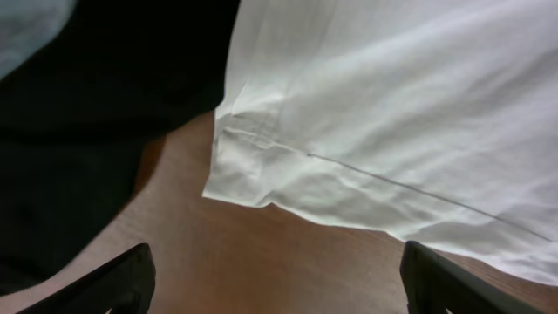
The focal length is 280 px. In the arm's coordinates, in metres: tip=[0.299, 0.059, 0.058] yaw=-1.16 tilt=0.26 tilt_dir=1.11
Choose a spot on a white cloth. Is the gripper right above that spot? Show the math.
White cloth: at (386, 132)
Where the gripper would land: (297, 187)
Gap right in the image ~ 0.045 m
Gap up in the image ~ 0.033 m
Image right, in the arm's axes = (cos(yaw), sin(yaw)) = (cos(-1.16), sin(-1.16)) = (0.399, -0.917)
Image up, in the arm's axes = (-sin(yaw), cos(yaw)) = (0.917, 0.399)
Move = gap right * image right + gap up * image up = 0.045 * (0.399, -0.917) + 0.033 * (0.917, 0.399) = (0.048, -0.028) m
Target = tip + move = (0.299, 0.059) + (0.048, -0.028) = (0.347, 0.031) m
Length of the move = sqrt(0.048**2 + (-0.028)**2) = 0.056 m
Lined up (within 0.02 m)? 0.056 >= 0.02, so no
